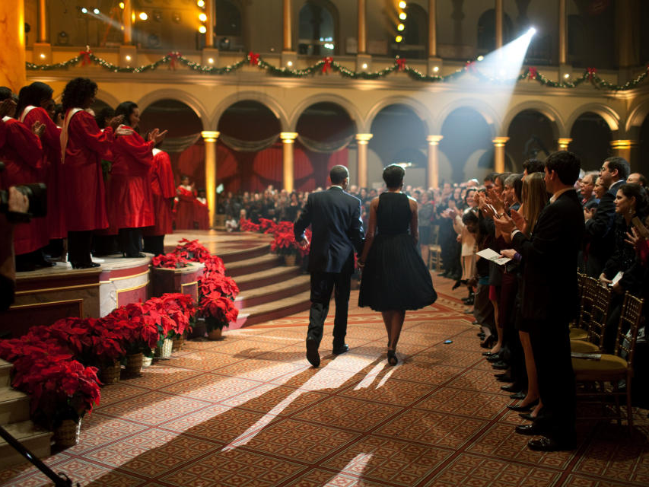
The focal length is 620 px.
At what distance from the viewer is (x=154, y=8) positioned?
20979 mm

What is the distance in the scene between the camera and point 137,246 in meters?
6.54

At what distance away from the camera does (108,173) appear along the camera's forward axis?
5.84 m

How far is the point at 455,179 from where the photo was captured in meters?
23.8

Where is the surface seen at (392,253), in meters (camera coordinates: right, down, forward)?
(0.60, 0.09, 5.45)

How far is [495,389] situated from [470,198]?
370 cm

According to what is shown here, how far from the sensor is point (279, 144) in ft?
74.3

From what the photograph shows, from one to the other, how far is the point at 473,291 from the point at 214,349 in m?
4.37

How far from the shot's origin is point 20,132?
472 cm

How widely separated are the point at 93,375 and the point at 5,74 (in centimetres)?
405

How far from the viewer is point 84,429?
159 inches

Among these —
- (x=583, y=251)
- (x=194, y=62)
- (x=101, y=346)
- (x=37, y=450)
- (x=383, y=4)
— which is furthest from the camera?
(x=383, y=4)

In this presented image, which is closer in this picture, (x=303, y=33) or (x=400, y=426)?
(x=400, y=426)

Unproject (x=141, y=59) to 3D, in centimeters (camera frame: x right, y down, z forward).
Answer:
(-548, -549, 1842)

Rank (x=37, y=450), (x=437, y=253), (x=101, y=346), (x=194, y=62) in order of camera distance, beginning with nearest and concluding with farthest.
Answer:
(x=37, y=450) < (x=101, y=346) < (x=437, y=253) < (x=194, y=62)

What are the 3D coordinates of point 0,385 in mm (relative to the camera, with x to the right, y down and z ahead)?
(-1996, 874, 3798)

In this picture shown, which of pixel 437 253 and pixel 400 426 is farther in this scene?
pixel 437 253

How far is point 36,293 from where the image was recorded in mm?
4776

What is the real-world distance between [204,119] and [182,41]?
4.09m

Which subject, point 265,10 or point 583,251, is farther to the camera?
point 265,10

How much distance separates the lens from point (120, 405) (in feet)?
14.8

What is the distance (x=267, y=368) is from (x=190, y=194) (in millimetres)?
10958

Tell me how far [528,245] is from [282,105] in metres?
16.6
